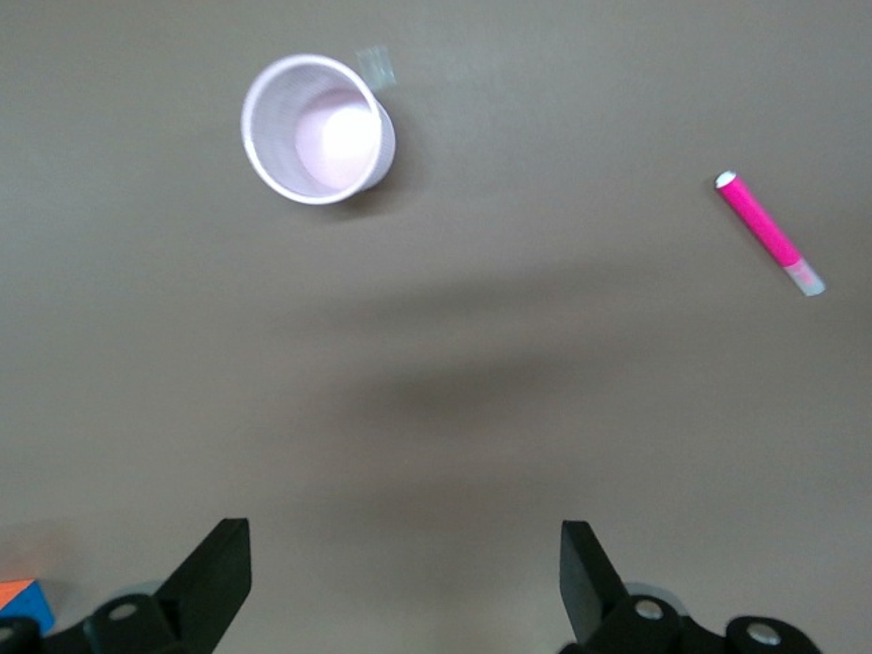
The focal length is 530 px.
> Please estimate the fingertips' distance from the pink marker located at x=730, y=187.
Roughly 0.395 meters.
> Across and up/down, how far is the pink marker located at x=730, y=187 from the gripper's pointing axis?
0.242 meters right; 0.156 meters up.
